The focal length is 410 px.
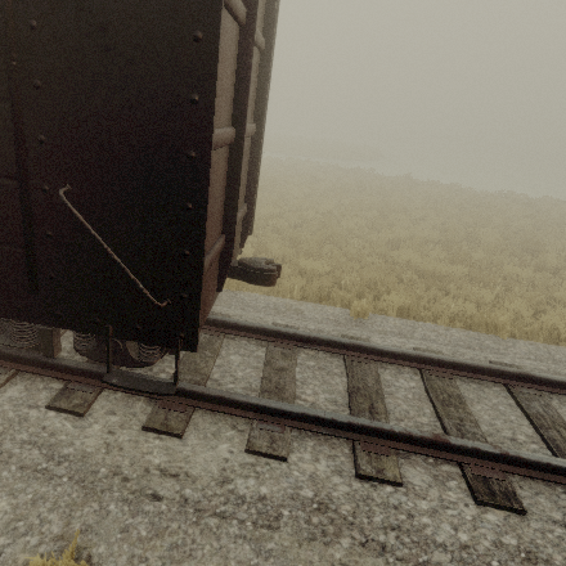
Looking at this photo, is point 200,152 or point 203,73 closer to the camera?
point 203,73

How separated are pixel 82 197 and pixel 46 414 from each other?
230 cm

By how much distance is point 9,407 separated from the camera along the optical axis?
12.2 feet

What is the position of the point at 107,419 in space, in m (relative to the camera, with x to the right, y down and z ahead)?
(-1.71, 1.32, 3.82)

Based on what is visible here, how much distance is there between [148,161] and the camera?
2598mm

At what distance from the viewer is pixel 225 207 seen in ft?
12.0

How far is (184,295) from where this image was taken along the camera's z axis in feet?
9.68

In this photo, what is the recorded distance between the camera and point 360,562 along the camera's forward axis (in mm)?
3226

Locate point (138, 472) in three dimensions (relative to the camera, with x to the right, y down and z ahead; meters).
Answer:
(-1.26, 1.63, 3.44)

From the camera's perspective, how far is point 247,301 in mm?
7030

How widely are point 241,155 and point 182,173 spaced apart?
3.22ft

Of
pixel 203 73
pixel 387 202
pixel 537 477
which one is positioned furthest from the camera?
pixel 387 202

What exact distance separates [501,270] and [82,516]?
1100 centimetres

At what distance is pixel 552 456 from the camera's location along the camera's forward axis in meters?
4.51

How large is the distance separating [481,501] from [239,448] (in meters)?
2.07

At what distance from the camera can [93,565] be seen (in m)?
2.78

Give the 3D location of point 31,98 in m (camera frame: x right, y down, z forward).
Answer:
(-1.65, -1.21, 2.47)

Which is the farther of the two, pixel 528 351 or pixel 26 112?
pixel 528 351

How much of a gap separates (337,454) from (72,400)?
2622mm

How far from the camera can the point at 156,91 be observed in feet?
7.99

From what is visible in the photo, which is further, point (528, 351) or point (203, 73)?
point (528, 351)

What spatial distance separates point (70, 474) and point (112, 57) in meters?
3.26

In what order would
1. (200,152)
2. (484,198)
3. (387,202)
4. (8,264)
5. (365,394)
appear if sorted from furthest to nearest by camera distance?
(484,198) → (387,202) → (365,394) → (8,264) → (200,152)
